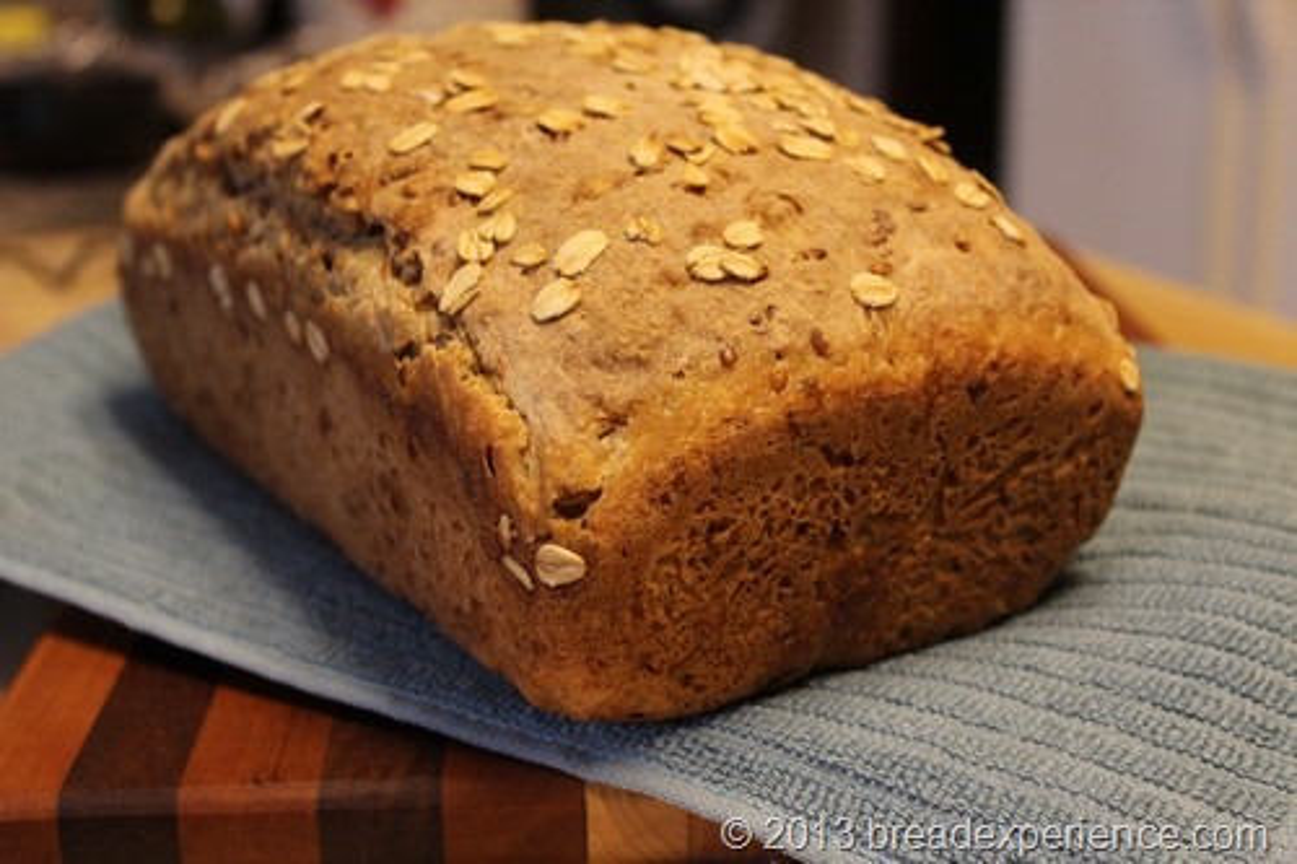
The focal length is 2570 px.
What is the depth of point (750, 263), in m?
0.46
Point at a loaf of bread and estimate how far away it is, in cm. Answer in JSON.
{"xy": [629, 351], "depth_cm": 45.1}
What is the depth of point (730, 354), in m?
0.45
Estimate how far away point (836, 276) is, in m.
0.47
